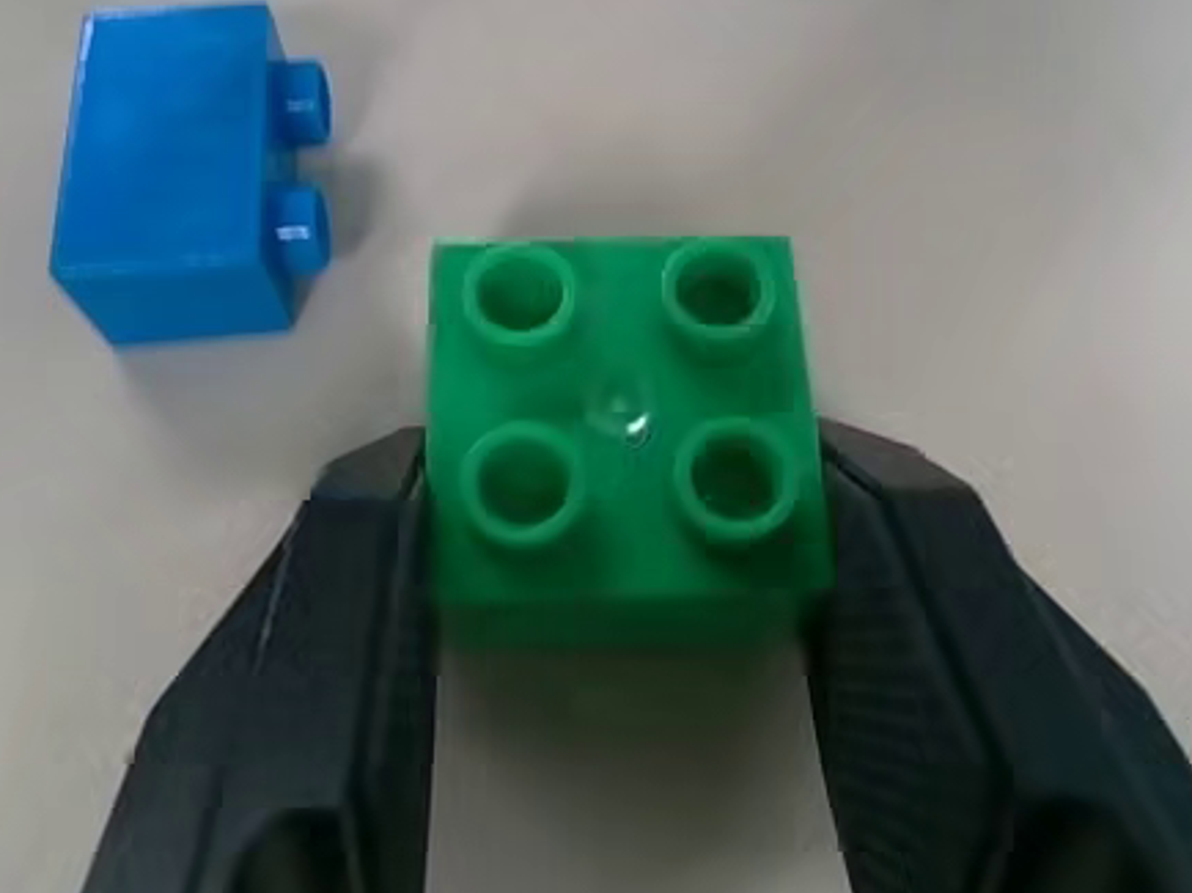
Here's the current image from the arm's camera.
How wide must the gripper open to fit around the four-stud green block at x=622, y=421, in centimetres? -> 3.0cm
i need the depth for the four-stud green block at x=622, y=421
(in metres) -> 0.083m
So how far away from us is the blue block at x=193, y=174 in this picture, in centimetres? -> 10.2cm
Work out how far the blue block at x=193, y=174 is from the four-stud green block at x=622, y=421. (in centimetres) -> 4.8cm
